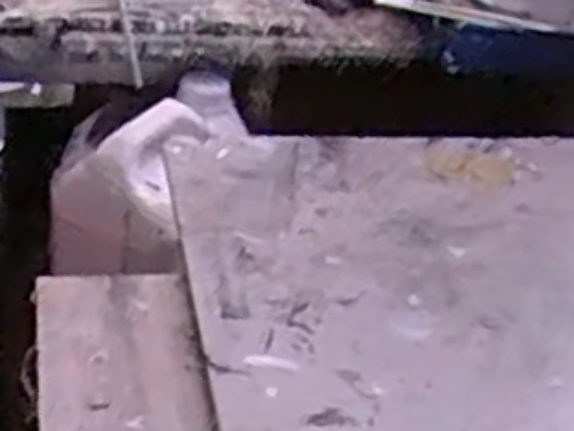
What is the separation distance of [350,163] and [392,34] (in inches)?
10.43

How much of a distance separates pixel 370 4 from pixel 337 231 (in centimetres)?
34.9

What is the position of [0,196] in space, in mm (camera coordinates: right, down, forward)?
(-450, -30, 1679)

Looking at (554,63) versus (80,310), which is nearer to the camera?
(80,310)

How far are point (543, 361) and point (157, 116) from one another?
17.05 inches

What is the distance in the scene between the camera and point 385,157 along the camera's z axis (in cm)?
74.2

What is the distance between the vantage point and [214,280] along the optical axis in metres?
0.602

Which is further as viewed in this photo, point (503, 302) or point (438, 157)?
point (438, 157)

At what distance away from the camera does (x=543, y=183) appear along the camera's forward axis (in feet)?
2.440

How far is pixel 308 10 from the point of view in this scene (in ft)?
3.164

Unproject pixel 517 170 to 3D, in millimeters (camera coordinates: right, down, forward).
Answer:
(161, -31, 746)

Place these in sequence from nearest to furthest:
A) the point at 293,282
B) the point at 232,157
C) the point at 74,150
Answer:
the point at 293,282 → the point at 232,157 → the point at 74,150

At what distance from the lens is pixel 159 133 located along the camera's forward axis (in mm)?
880

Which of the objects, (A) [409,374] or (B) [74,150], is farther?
(B) [74,150]

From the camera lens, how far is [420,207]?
2.271ft

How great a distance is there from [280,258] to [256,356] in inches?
3.51

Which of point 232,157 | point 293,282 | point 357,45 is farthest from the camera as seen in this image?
point 357,45

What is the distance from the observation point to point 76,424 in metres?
0.502

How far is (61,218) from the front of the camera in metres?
0.926

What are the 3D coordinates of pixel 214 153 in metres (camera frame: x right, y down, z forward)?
(-0.049, -0.041, 0.714)

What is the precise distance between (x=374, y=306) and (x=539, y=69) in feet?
1.388

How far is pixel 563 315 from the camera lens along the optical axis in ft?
1.999

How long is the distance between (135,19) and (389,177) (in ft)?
1.053
